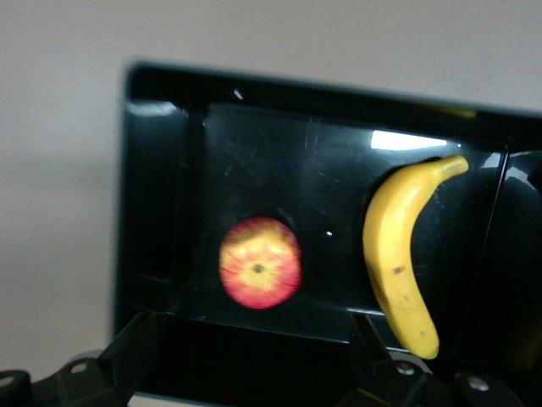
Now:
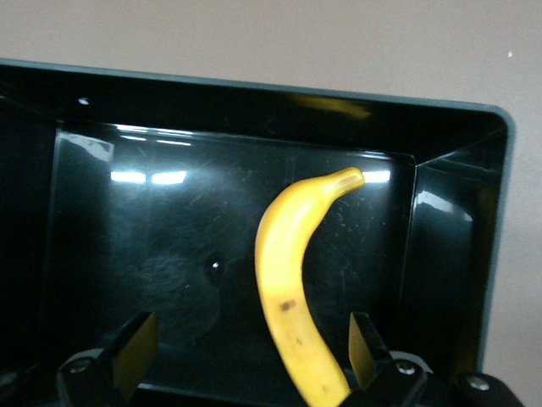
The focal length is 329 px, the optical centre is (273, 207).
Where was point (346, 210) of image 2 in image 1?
[442, 190]
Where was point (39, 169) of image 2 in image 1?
[173, 147]
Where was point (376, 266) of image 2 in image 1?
[462, 237]
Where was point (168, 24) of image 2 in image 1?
[289, 10]
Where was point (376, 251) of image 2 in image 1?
[463, 225]
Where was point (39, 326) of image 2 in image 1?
[170, 279]
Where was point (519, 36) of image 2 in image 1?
out of view
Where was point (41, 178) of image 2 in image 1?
[173, 155]
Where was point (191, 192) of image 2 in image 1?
[306, 170]
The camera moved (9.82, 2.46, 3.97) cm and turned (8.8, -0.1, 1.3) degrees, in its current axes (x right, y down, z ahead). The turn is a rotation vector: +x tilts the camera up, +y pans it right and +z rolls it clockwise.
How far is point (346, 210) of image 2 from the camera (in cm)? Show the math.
In image 1: (442, 190)
Lens distortion: small
With the camera's turn undone = (442, 190) rotated by (-8.8, 0.1, -1.3) degrees = (443, 237)
Shift in x = 443 - 346 = 97 px
Pixels from centre = 443 - 273 = 170 px
Depth = (focal length · move right - pixels from centre · move ahead) / shift = (329 · 9.82 - 170 · 3.97) / 97 = (3230.78 - 674.9) / 97 = 2555.88 / 97 = 26.3 cm
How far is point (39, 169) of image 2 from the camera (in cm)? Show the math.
In image 1: (173, 147)
Lens distortion: small
With the camera's turn undone = (173, 147) rotated by (-8.8, 0.1, -1.3) degrees = (174, 200)
Shift in x = 174 - 39 = 135 px
Pixels from centre = 174 - 273 = -99 px
Depth = (focal length · move right - pixels from centre · move ahead) / shift = (329 · 9.82 - (-99) · 3.97) / 135 = (3230.78 - (-393.03)) / 135 = 3623.81 / 135 = 26.8 cm
